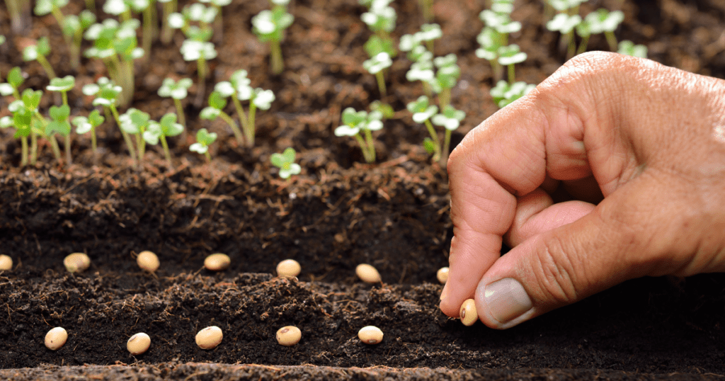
the surface at <537, 135> vs the sprout near <272, 32> farther: The sprout near <272, 32>
the surface at <478, 66> vs the green seedling near <110, 103> farther: The surface at <478, 66>
the surface at <44, 209> depth estimate: 10.8 inches
the surface at <321, 256> camera range: 11.0 inches
